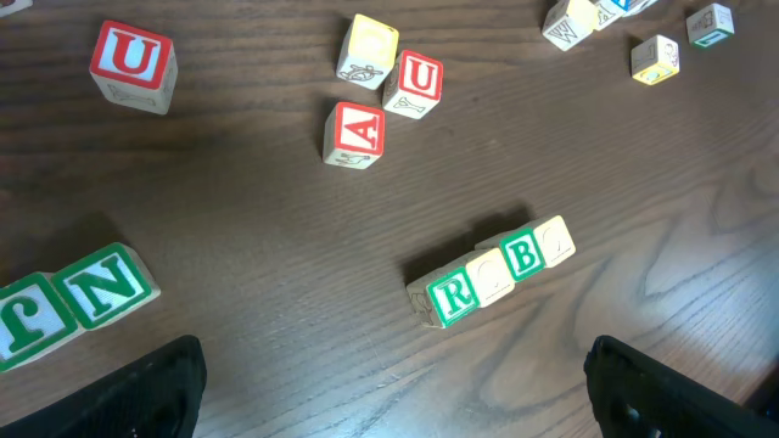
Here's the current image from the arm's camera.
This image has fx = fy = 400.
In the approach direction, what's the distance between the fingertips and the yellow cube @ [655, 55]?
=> 32.8 centimeters.
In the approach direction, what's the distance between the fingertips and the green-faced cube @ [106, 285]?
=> 7.2 centimeters.
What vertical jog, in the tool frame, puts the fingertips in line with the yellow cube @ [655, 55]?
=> 4.9 centimeters up.
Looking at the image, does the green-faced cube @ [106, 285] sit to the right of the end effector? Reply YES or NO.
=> NO.
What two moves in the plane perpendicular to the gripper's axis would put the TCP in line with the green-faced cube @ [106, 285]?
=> 12.6 centimeters to the left, then 3.0 centimeters down.
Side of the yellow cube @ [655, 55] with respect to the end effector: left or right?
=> Right.
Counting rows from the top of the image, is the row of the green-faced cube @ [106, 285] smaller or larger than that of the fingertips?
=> Smaller.
